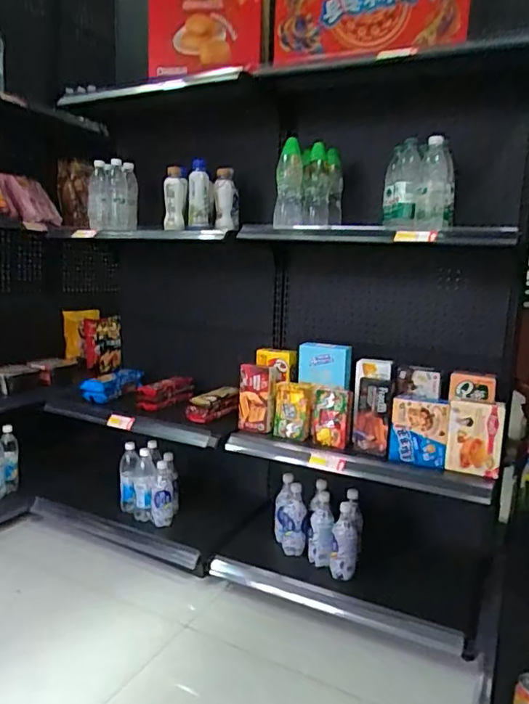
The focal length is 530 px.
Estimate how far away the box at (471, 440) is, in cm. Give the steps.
Edge pixels: (475, 402), (475, 476)
True span ≈ 17.8 cm
Apparent span = 476 - 402 = 74 px
Distance = focal length × true span / apparent span = 530 × 17.8 / 74 = 127.5 cm
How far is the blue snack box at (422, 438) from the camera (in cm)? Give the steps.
Edge pixels: (421, 400), (415, 466)
True span ≈ 16.9 cm
Apparent span = √((421 - 415)² + (466 - 400)²) = 66 px
Distance = focal length × true span / apparent span = 530 × 16.9 / 66 = 135.7 cm
